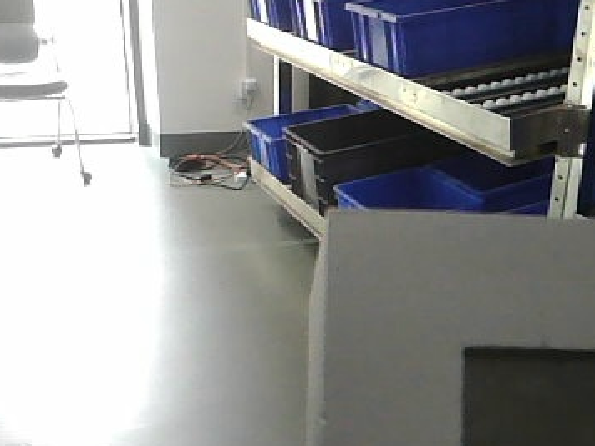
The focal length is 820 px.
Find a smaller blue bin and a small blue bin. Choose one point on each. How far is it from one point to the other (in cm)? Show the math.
Smaller blue bin: at (411, 189), depth: about 266.4 cm
Small blue bin: at (323, 22), depth: about 245.6 cm
Difference in the image plane: about 53.3 cm
Depth difference = 266.4 - 245.6 = 20.8 cm
Total distance = sqrt(difference in the image plane^2 + depth difference^2) = sqrt(53.3^2 + 20.8^2) = 57.2 cm
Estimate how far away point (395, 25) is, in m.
2.044
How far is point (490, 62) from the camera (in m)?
2.173
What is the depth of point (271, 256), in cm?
298.8
